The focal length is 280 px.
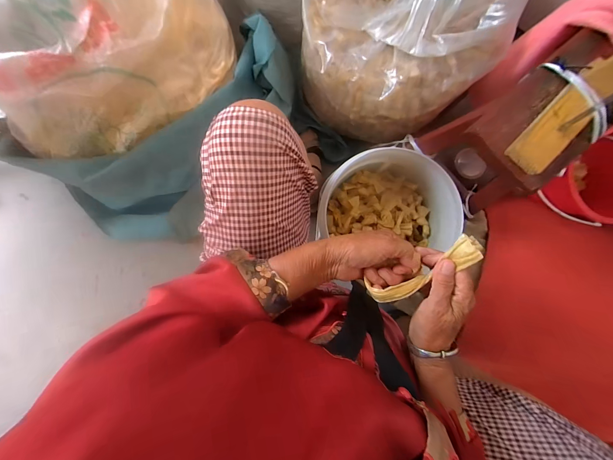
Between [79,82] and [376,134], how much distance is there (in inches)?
21.64

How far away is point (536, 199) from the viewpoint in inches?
27.99

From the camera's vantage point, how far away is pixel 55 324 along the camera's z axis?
77.9 cm

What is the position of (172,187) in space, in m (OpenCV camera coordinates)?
(-0.320, -0.102, 0.668)

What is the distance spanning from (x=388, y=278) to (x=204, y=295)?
21.0cm

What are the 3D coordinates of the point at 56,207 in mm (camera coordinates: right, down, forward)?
(-693, -62, 776)

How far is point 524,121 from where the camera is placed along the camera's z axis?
0.362 m

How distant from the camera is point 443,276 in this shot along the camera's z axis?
0.319m

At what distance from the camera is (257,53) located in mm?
589

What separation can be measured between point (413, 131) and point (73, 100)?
628 millimetres

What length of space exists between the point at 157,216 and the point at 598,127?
87.3cm

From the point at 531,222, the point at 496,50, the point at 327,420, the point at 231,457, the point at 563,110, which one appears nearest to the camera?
the point at 231,457

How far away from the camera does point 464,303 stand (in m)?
0.312

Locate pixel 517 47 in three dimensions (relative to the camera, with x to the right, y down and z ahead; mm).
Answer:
(357, -309, 472)

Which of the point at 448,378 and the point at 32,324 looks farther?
the point at 32,324

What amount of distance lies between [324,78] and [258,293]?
1.546 feet

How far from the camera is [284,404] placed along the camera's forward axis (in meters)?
0.196

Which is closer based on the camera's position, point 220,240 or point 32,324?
point 220,240

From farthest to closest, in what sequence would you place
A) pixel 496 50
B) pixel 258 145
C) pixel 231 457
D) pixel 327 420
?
pixel 496 50 → pixel 258 145 → pixel 327 420 → pixel 231 457

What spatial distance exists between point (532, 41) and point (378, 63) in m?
0.238

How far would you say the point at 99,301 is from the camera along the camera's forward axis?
2.542 ft

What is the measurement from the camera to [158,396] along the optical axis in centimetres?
17.3
